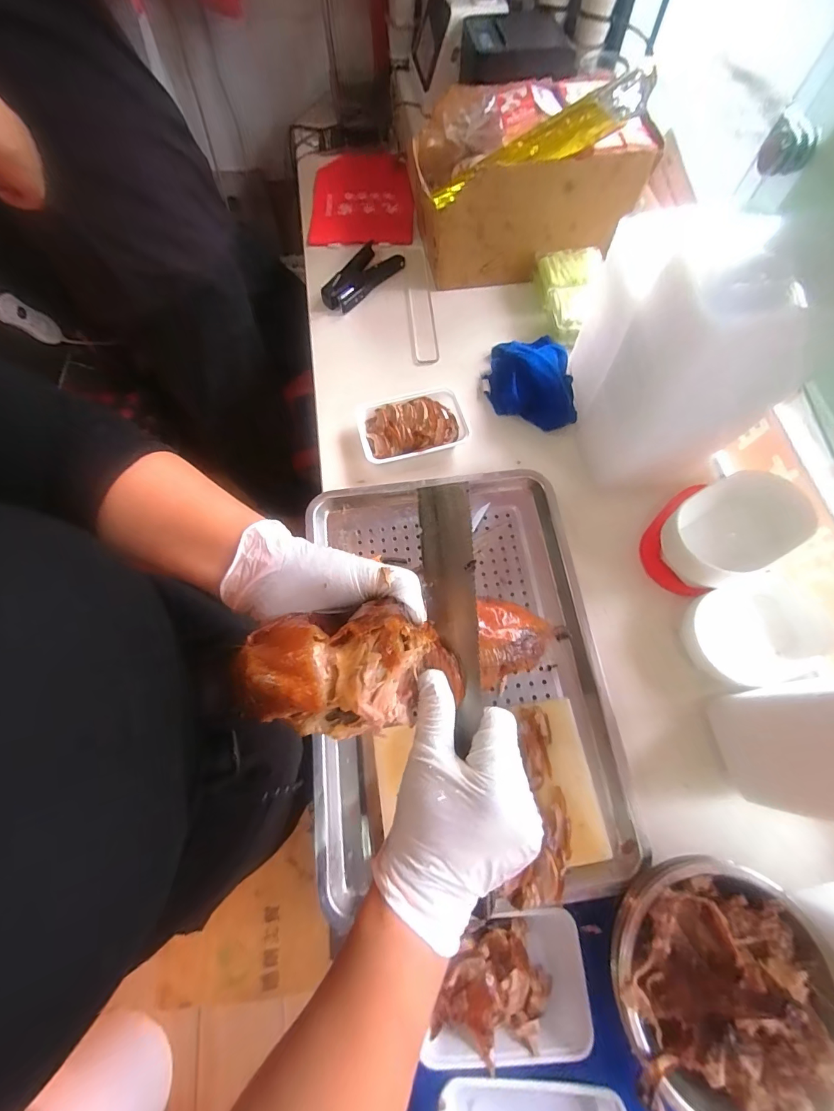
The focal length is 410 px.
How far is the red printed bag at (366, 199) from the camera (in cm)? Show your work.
Edges: (312, 201), (414, 201)
True size ≈ 21.3 cm
Apparent size = 414 - 312 = 102 px
Depth = focal length × true size / apparent size = 410 × 21.3 / 102 = 85.6 cm
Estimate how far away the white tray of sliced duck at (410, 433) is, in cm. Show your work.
Edges: (360, 440), (462, 414)
True size ≈ 16.6 cm
Apparent size = √((462 - 360)² + (440 - 414)²) = 105 px
Depth = focal length × true size / apparent size = 410 × 16.6 / 105 = 64.8 cm
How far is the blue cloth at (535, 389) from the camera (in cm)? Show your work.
Edges: (545, 335), (545, 432)
True size ≈ 15.4 cm
Apparent size = 432 - 335 = 97 px
Depth = focal length × true size / apparent size = 410 × 15.4 / 97 = 65.1 cm
